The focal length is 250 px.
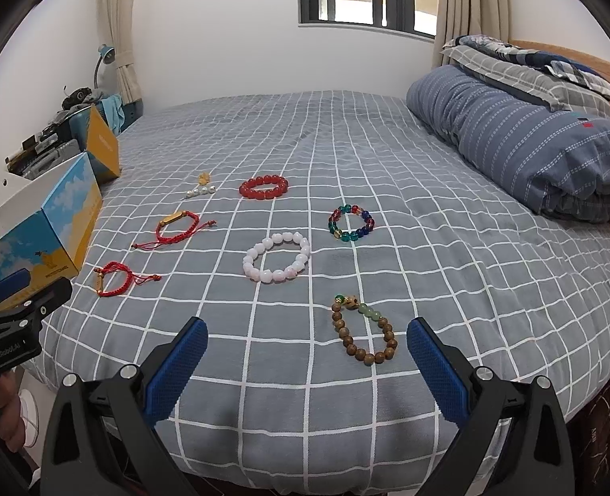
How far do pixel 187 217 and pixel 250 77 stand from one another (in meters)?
1.102

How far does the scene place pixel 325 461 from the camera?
0.384 feet

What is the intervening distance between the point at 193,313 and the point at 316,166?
0.357 m

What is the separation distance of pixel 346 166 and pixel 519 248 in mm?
343

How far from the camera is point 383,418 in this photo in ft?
0.443

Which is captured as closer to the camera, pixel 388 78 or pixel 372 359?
pixel 372 359

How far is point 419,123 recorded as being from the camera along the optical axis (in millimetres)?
830

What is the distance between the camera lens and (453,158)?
55.8 cm

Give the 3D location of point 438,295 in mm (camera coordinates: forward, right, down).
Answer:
(215, 133, 47)

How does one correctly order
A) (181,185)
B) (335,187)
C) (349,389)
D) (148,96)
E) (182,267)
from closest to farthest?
1. (349,389)
2. (182,267)
3. (335,187)
4. (181,185)
5. (148,96)

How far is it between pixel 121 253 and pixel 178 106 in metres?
1.206

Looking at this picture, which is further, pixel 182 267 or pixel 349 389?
pixel 182 267

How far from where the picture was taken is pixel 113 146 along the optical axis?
1.546 feet

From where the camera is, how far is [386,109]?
892mm

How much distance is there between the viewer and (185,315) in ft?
0.645

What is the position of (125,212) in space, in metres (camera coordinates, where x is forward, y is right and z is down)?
(0.342, -0.313, -0.064)

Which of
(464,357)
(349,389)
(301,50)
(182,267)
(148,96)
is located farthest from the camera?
(148,96)

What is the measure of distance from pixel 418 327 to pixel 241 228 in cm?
24.3

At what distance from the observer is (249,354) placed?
0.565 feet

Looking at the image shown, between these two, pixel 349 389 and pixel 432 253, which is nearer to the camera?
pixel 349 389

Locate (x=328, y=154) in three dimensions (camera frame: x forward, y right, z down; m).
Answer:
(0.523, 0.051, -0.209)

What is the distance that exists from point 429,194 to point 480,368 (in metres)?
0.346

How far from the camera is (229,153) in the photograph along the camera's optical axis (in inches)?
21.86
